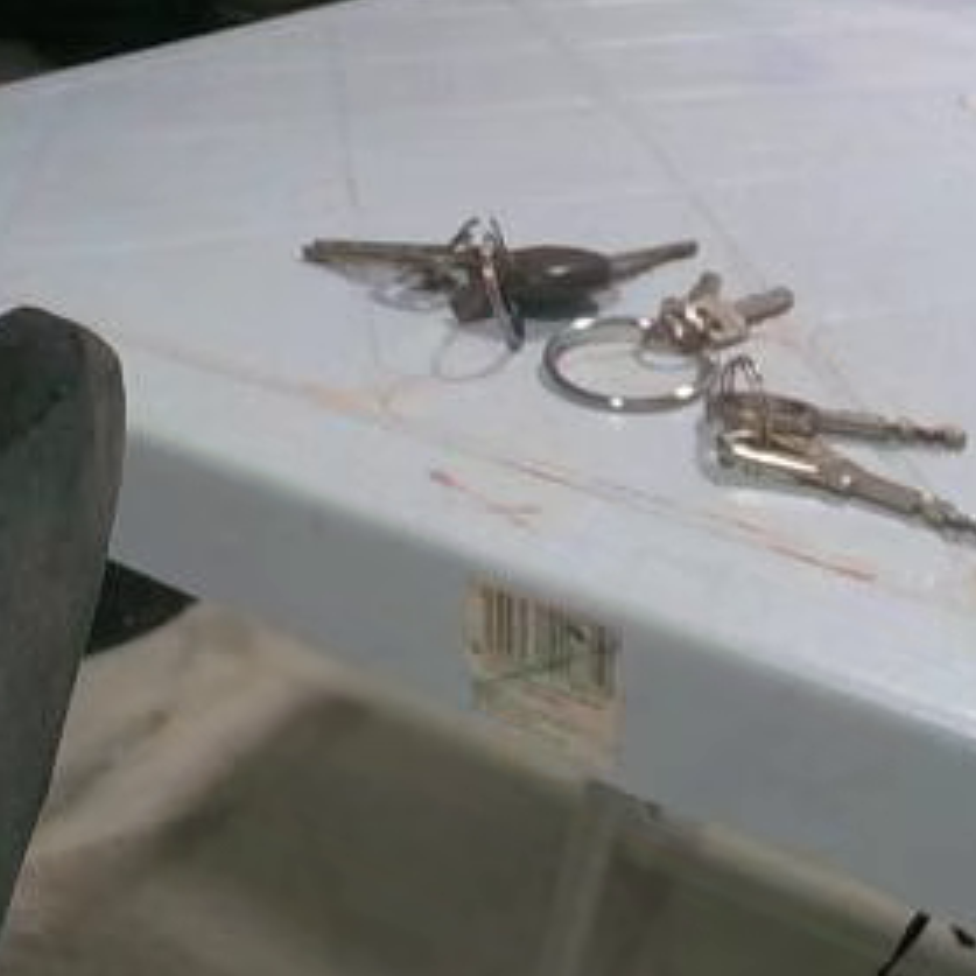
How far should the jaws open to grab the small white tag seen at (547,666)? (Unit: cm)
3.4 centimetres
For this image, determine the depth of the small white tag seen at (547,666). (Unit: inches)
11.1 inches
